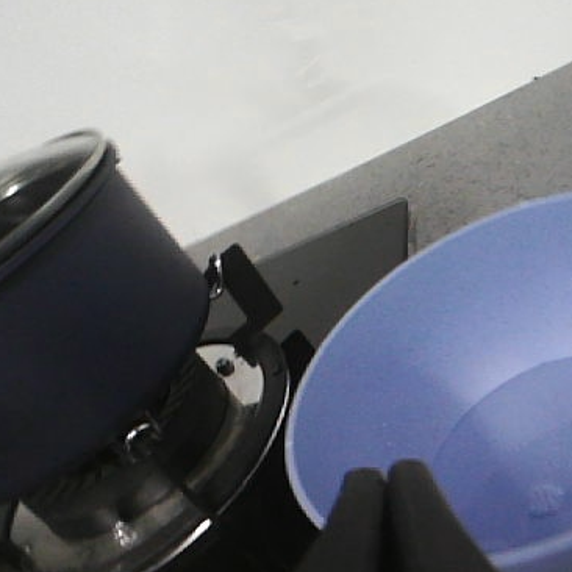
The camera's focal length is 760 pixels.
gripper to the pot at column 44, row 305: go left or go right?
left
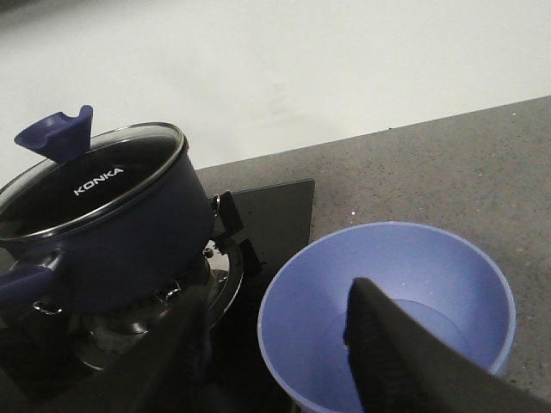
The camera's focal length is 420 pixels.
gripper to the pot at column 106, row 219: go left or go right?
left
